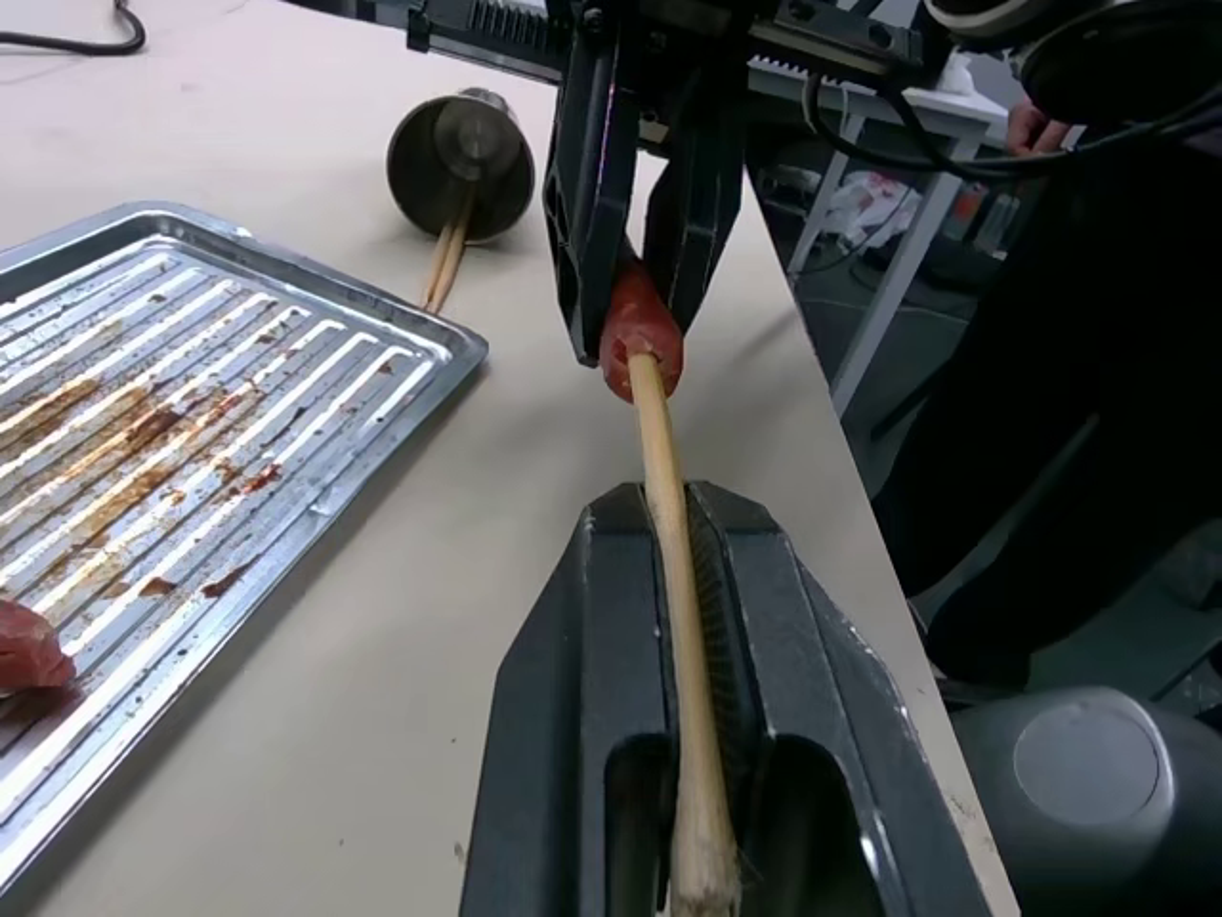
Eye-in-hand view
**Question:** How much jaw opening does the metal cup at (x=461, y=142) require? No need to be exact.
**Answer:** 6 centimetres

